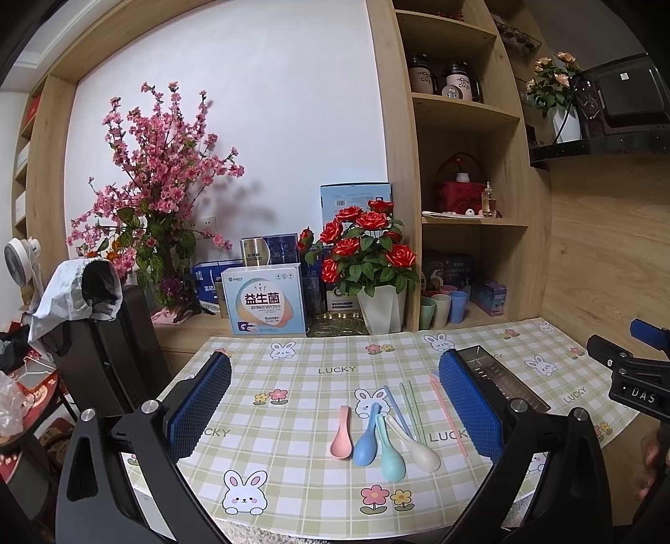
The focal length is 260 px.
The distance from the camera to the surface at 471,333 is twenty-nine inches.
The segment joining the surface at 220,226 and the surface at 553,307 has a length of fifty-six inches.
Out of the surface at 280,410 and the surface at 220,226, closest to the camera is the surface at 280,410.
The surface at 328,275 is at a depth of twenty-nine inches.
